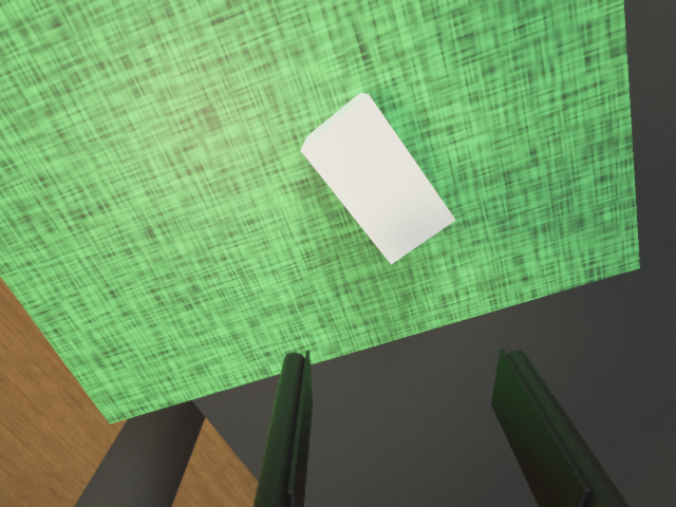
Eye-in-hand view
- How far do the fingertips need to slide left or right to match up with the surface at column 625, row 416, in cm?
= right by 17
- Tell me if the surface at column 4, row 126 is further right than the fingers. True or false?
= false
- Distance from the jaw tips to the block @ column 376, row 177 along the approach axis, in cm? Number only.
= 9
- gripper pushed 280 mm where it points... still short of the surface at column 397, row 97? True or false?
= false
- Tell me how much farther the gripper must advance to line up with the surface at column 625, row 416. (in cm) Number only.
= 13
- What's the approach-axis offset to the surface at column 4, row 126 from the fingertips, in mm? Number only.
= 127
